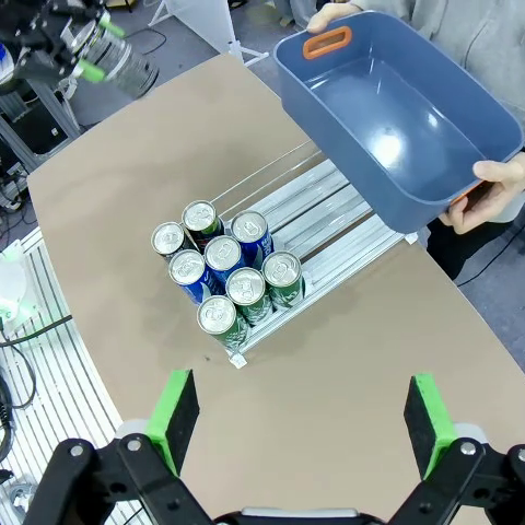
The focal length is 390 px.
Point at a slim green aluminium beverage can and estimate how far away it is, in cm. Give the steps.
Position in the image: (281, 270)
Edges: (269, 284), (301, 273)
Apparent size = sqrt((301 - 269)^2 + (284 - 273)^2) = 34 px
Real size ≈ 4.4 cm
Depth = focal length * real size / apparent size = 390 * 4.4 / 34 = 50.5 cm
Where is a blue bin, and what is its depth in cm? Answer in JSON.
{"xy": [403, 120], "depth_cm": 50.5}
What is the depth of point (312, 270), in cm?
65.8
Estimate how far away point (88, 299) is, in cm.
66.9
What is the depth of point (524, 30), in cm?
37.3
